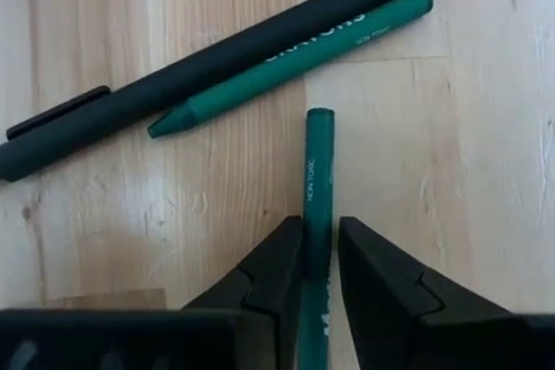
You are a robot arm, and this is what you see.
If you removed whichever of the black pen at pixel <98, 113> or the longer green crayon at pixel <370, 25> is further left in the image, which would remain?
A: the longer green crayon
B: the black pen
A
Scanning the image from left to right, would you reach the black pen at pixel <98, 113> after or before the gripper?
A: before
B: after
A
